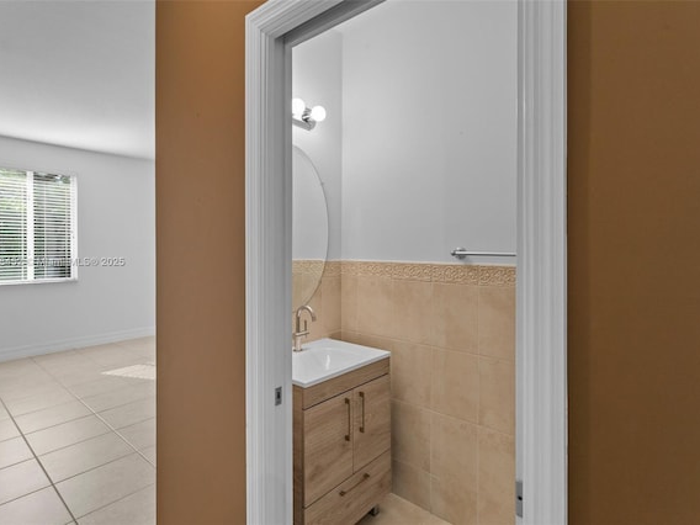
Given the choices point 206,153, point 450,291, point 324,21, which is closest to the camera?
point 324,21

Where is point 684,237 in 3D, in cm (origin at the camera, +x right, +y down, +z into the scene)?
(46, -3, 54)

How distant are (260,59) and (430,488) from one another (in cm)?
218

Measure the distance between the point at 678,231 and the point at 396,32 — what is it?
2205mm

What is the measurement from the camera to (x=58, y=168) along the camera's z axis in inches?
208

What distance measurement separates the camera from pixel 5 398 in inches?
147

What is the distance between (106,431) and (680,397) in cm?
359

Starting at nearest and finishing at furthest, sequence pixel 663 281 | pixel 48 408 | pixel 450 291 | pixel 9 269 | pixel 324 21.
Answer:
1. pixel 663 281
2. pixel 324 21
3. pixel 450 291
4. pixel 48 408
5. pixel 9 269

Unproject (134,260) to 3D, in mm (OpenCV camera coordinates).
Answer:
(-3197, -28, 6104)

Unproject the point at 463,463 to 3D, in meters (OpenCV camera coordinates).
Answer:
(0.58, 1.02, 2.02)

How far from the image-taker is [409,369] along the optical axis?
2.27 m

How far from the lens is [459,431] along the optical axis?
6.71 feet

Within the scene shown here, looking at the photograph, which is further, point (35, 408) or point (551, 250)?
point (35, 408)

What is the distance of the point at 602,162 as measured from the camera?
0.60 m

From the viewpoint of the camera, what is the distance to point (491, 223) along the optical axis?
196 centimetres

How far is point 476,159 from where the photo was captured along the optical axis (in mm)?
2004

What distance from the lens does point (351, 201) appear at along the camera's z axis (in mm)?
2565

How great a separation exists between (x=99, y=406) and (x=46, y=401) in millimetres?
538

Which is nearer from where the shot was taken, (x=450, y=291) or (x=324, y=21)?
(x=324, y=21)

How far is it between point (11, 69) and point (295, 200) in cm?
249

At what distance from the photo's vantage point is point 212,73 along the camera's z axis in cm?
134

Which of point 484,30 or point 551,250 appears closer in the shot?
point 551,250

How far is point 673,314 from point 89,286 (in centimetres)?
647
